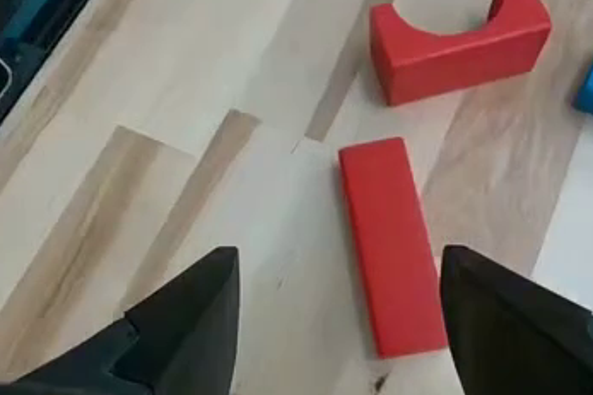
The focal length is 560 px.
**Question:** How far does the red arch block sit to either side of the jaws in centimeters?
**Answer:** Roughly 5.2cm to the right.

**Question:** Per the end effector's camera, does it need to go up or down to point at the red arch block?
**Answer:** Up, toward the red arch block.

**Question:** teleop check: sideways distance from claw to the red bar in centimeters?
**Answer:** 2.5cm to the right, more or less.

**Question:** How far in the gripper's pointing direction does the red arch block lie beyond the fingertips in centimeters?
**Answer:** About 10.9cm, forward only.

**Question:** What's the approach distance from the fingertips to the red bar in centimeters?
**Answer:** 6.7cm in the pointing direction.

